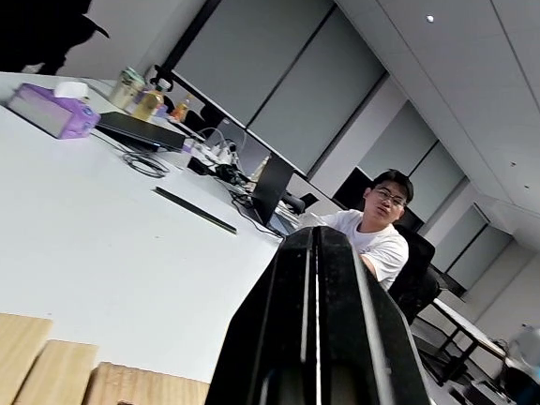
Let's figure out how wide the purple pack is. Answer in cm. Just the number.

6.8

What is the distance between the camera and the purple pack in cm? Just the number.

53.2

